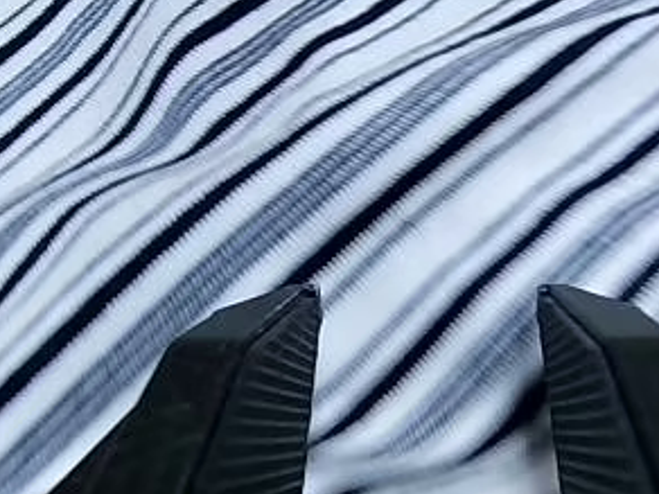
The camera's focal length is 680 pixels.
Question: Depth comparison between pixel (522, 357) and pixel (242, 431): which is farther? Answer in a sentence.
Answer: My answer is pixel (522, 357).

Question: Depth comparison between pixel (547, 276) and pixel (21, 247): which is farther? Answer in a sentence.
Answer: My answer is pixel (21, 247).

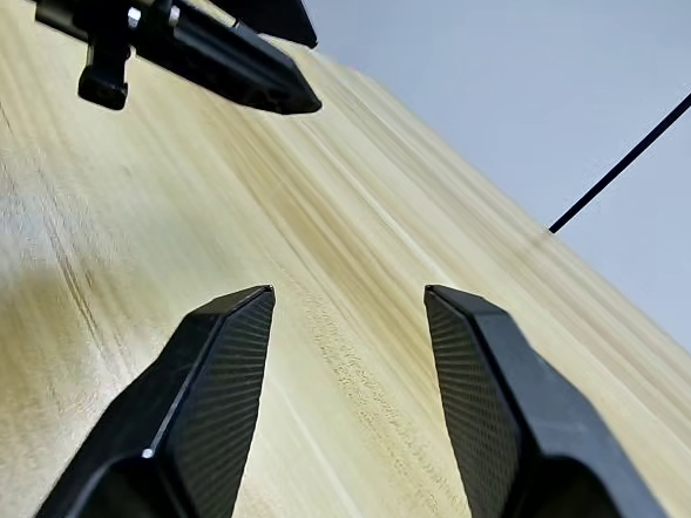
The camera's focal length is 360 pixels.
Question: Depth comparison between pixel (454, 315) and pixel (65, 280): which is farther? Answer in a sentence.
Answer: My answer is pixel (65, 280).

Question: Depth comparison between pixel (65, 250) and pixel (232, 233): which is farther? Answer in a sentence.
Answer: My answer is pixel (232, 233).

